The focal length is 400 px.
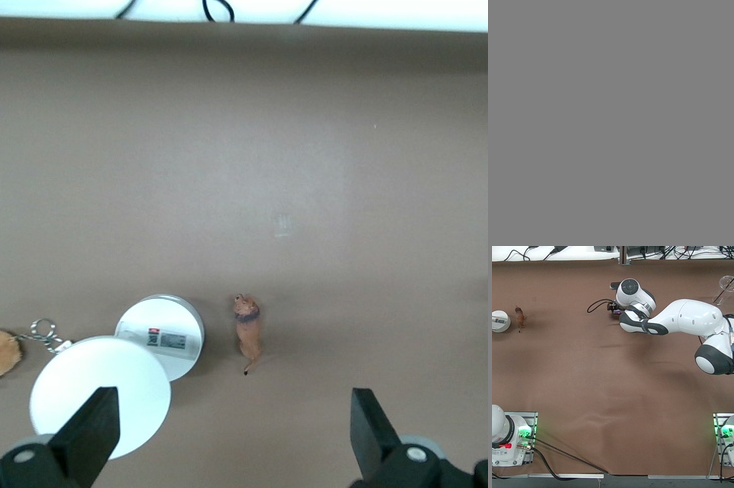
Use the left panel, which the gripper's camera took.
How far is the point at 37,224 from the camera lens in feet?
1.840

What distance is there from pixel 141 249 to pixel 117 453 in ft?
0.890

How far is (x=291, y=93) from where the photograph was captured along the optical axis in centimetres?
55.1

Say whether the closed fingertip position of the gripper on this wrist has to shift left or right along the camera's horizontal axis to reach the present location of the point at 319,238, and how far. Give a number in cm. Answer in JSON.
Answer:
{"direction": "right", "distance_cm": 11.2}

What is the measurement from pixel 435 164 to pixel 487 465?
53.7 cm

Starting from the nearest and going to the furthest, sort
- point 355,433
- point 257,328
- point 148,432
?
point 355,433 < point 148,432 < point 257,328

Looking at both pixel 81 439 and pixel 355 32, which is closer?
pixel 81 439

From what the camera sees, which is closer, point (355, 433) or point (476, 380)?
point (355, 433)

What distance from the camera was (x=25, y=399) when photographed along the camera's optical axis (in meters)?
0.575

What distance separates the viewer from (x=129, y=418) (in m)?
0.366

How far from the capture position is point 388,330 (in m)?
0.571

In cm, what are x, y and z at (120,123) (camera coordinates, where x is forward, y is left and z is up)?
(55.3, 17.0, 16.7)

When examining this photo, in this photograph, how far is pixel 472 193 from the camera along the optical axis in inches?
22.03

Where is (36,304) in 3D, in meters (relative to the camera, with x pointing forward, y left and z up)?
(0.567, 0.294, -0.086)

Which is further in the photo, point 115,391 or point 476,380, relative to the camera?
point 476,380

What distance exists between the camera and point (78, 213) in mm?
560

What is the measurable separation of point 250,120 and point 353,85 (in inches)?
6.04

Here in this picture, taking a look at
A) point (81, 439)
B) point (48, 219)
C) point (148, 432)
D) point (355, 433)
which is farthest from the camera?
point (48, 219)

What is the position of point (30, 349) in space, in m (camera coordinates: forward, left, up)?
(0.571, 0.304, -0.150)

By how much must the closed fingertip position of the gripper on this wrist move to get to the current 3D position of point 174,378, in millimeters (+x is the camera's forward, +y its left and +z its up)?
(377, 92, -120)

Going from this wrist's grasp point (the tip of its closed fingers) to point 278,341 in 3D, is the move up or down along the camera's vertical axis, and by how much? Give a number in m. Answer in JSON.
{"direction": "down", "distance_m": 0.078}

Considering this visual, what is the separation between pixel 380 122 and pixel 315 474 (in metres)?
0.529

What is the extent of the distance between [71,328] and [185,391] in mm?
186

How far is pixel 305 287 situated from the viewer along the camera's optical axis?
0.568 metres

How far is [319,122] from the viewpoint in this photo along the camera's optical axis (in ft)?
1.815

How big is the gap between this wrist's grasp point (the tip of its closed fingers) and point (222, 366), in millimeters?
427

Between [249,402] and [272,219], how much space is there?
0.889 feet
